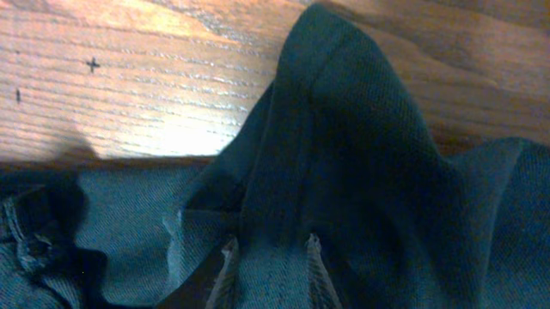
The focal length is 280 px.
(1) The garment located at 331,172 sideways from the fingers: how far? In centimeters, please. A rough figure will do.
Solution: 2 centimeters right
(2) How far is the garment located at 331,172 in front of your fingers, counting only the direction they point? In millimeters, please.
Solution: 21 millimeters
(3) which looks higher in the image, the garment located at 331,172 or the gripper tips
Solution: the garment located at 331,172
